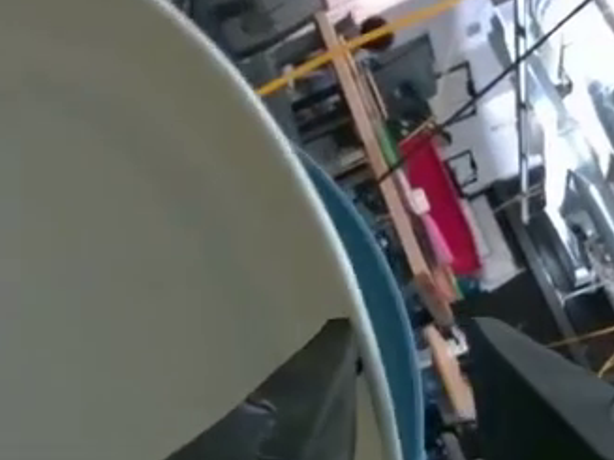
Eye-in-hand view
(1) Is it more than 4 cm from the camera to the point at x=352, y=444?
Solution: yes
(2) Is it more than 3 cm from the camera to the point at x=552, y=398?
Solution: yes
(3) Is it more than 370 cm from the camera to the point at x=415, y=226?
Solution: no
